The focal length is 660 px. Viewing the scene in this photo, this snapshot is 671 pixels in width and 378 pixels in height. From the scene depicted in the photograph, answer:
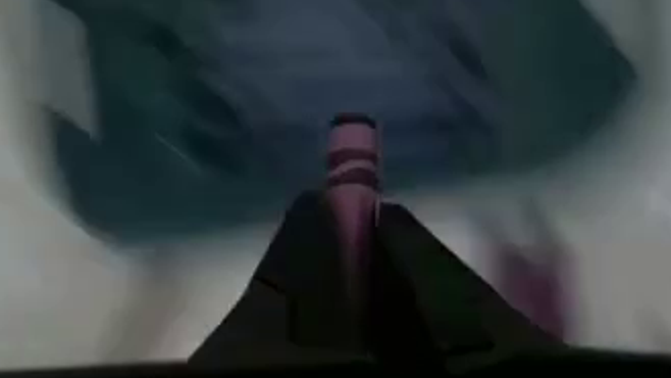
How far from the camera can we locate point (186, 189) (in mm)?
211

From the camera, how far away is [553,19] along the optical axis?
0.670 ft

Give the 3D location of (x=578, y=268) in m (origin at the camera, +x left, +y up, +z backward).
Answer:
(-0.078, -0.025, -0.223)

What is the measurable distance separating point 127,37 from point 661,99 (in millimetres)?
169

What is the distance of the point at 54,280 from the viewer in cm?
21.7

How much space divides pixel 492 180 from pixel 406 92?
0.039 m

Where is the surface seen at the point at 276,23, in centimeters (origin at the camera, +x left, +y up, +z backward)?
(1.9, 5.1, -20.1)

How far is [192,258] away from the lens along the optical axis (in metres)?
0.219

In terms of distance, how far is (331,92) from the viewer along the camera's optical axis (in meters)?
0.206

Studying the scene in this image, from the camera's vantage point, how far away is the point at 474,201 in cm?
21.8

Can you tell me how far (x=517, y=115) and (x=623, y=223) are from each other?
5.0 centimetres

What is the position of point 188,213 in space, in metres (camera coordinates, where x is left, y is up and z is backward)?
(0.048, -0.008, -0.213)

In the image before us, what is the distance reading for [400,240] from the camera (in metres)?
0.088

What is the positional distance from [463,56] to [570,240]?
7.0 cm

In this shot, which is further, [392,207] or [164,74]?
[164,74]

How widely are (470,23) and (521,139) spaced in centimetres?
4.0

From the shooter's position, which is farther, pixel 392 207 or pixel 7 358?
pixel 7 358

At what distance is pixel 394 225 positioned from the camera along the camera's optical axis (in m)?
0.094

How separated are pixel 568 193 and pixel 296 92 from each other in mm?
94

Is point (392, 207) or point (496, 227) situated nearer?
point (392, 207)

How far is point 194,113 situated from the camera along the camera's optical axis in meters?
0.206
